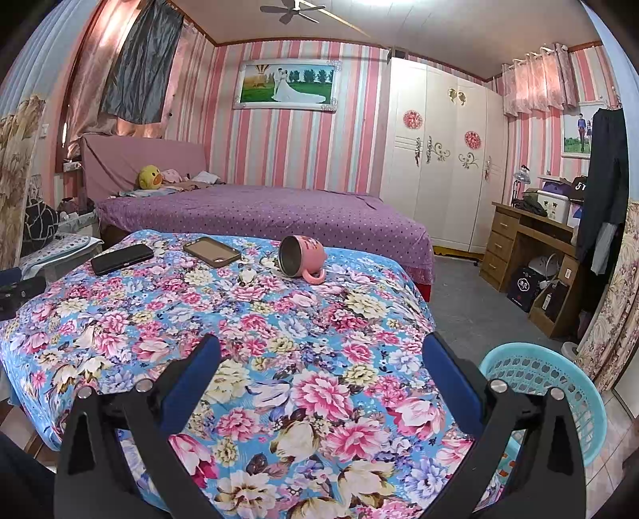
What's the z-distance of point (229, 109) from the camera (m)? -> ~2.608 m.
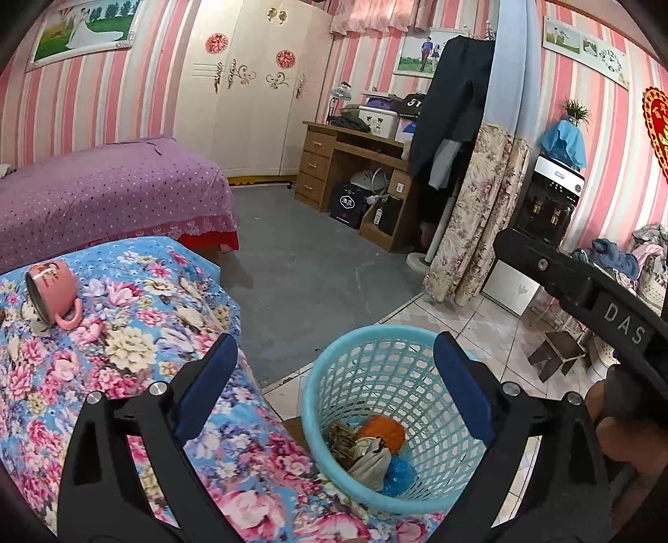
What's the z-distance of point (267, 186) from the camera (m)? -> ~2.503 m.
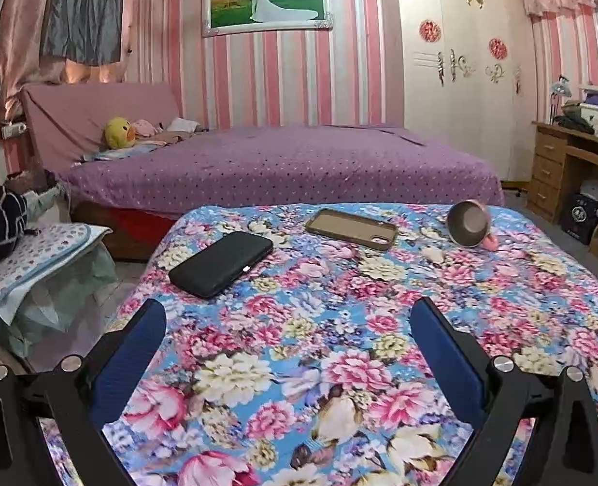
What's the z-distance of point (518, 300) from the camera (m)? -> ~0.310 m.
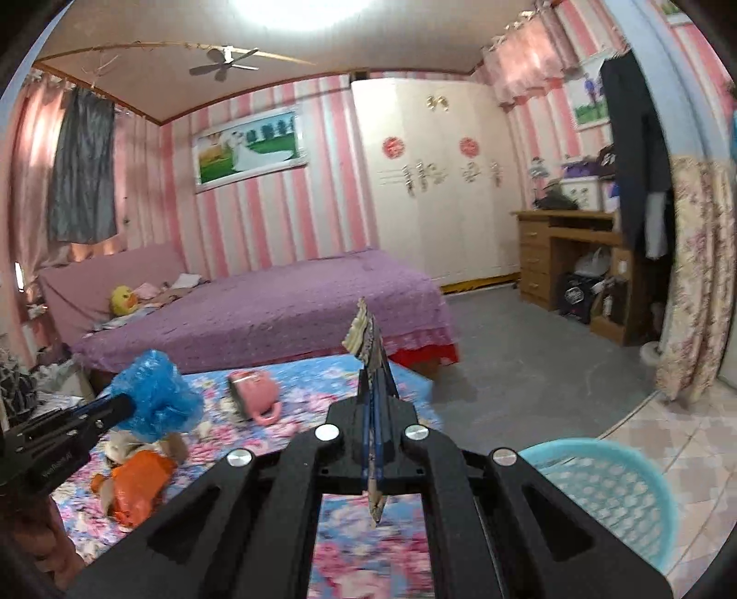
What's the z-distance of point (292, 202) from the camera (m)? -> ~2.785 m.
